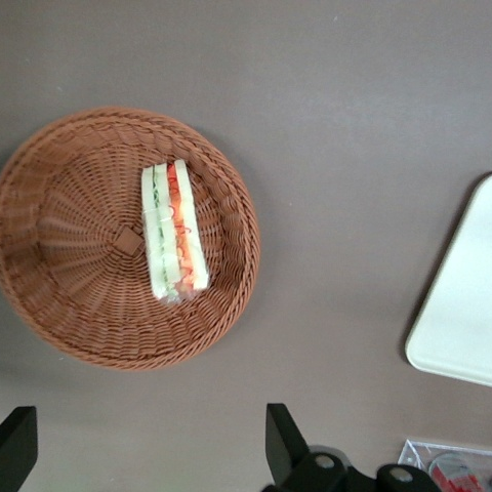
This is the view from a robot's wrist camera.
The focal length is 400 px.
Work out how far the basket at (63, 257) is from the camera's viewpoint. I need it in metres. 0.467 metres
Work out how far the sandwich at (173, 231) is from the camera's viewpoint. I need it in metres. 0.379 metres
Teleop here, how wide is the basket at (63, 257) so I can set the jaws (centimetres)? 28.6 centimetres
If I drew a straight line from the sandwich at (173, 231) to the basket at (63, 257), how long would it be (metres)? 0.166 metres
